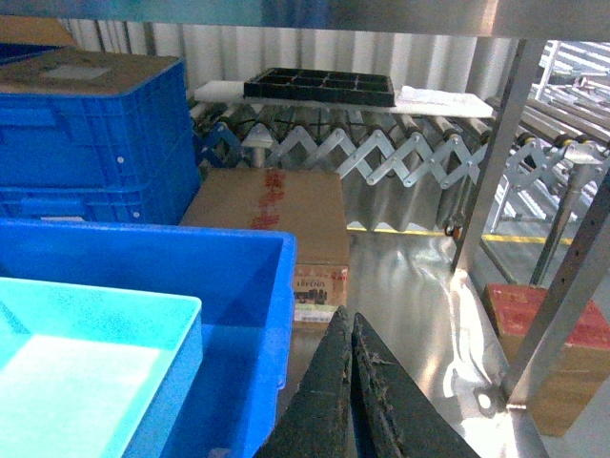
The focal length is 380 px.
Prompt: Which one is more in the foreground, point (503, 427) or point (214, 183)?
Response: Point (503, 427) is nearer.

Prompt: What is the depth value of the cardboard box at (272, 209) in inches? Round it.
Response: Around 36 inches.

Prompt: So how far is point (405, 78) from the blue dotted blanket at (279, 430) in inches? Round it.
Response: I can't find the blue dotted blanket in this picture.

